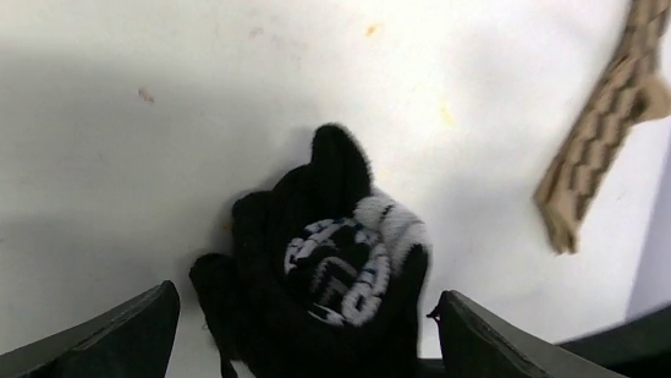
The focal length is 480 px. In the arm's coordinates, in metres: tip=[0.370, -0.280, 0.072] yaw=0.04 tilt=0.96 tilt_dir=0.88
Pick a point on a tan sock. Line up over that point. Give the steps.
Tan sock: pixel (630, 94)
Spot straight below the gripper: (306, 298)
Offset right in the picture ≈ 0.381 m
Offset up in the picture ≈ 0.086 m
Picture right, in the arm's axes = (cos(yaw), sin(yaw)) = (cos(0.04), sin(0.04)) = (0.999, 0.040)
Picture up, in the arm's axes = (-sin(yaw), cos(yaw)) = (-0.040, 0.999)
Move = offset right × picture right + offset up × picture up = 0.381 × (0.999, 0.040) + 0.086 × (-0.040, 0.999) = (0.377, 0.101) m
Target = tip + move = (0.370, -0.280) + (0.377, 0.101) = (0.747, -0.179) m
Distance to move = √(0.377² + 0.101²) = 0.390 m
Lined up to begin with (within 0.02 m)? 0.390 ≥ 0.02, so no
